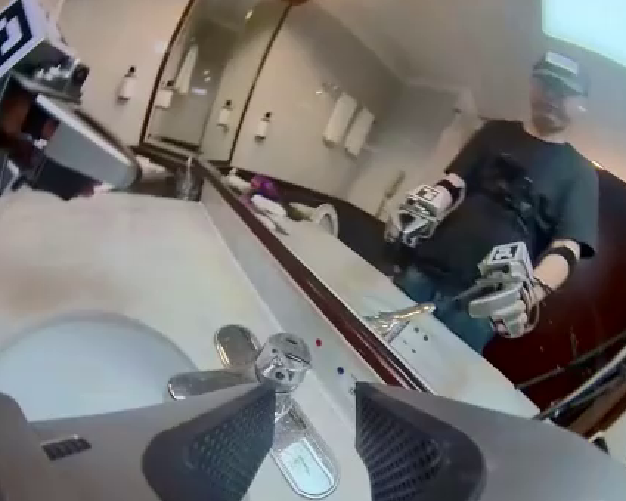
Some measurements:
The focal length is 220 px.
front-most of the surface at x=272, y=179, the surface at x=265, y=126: The surface at x=265, y=126
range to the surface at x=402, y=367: 0.224 metres
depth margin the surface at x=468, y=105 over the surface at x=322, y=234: 0.275 metres
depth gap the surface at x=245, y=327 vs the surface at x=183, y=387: 0.209 metres
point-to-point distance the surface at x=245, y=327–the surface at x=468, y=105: 2.081 metres
